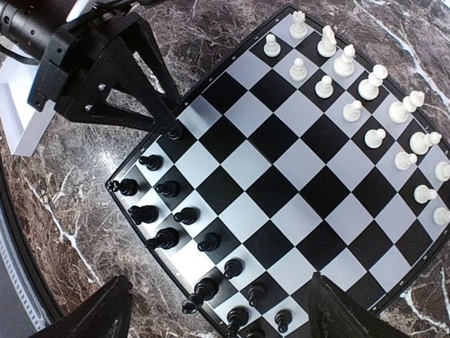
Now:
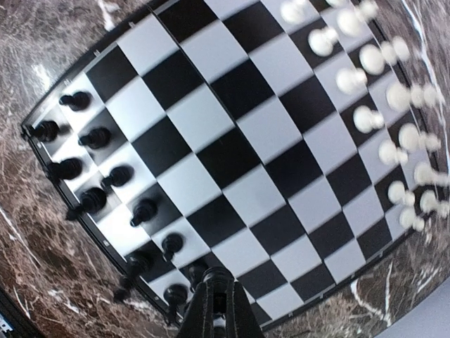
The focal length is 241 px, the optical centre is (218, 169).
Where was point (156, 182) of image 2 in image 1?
[217, 217]
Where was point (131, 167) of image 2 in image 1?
[197, 208]
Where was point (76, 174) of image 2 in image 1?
[153, 218]
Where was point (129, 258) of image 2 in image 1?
[197, 285]
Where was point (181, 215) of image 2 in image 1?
[239, 243]
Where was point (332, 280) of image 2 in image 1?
[382, 290]
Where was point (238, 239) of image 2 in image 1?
[288, 257]
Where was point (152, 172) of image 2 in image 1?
[214, 211]
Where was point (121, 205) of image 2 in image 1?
[190, 241]
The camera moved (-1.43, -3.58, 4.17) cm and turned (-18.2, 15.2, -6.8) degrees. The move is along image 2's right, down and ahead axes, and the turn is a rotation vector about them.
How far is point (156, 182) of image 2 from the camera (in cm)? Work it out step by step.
In image 1: (217, 217)
Lens distortion: small
Without the rotation = (217, 217) rotated by (18.2, -15.2, 6.8) degrees = (150, 135)
Disparity in y = 135 − 182 = -47 px
Pixels from centre = 135 − 169 = -34 px
Depth = (focal length × move down − pixels from centre × move ahead) / disparity = (241 × (-3.58) − (-34) × 4.17) / (-47) = (-862.78 − (-141.78)) / (-47) = -721 / (-47) = 15.3 cm
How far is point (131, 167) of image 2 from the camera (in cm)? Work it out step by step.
In image 1: (197, 208)
Lens distortion: small
Without the rotation = (197, 208) rotated by (18.2, -15.2, 6.8) degrees = (129, 124)
Disparity in y = 124 − 167 = -43 px
Pixels from centre = 124 − 169 = -45 px
Depth = (focal length × move down − pixels from centre × move ahead) / disparity = (241 × (-3.58) − (-45) × 4.17) / (-43) = (-862.78 − (-187.65)) / (-43) = -675.13 / (-43) = 15.7 cm
